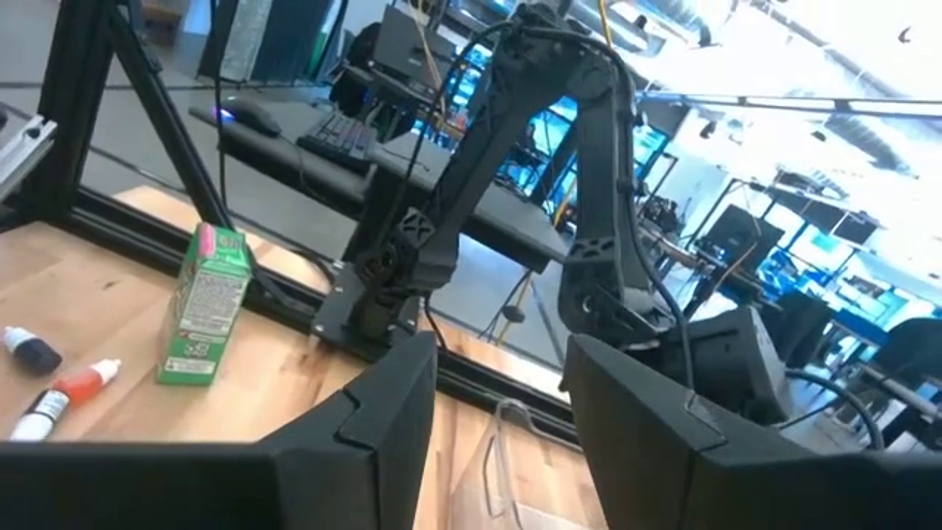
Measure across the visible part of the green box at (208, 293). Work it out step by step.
Real span ≈ 13.6 cm
Opposite edges: (177, 384), (230, 230)
Span in pixels = sqrt((230 - 177)^2 + (384 - 230)^2) = 163 px
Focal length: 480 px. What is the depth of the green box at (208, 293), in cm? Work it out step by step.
Distance = focal length * real span / span in pixels = 480 * 13.6 / 163 = 40.0 cm
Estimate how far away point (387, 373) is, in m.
0.081
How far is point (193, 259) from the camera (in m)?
0.380
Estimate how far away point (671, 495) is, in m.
0.063
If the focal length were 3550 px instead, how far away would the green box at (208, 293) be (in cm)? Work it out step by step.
Distance = focal length * real span / span in pixels = 3550 * 13.6 / 163 = 296.2 cm
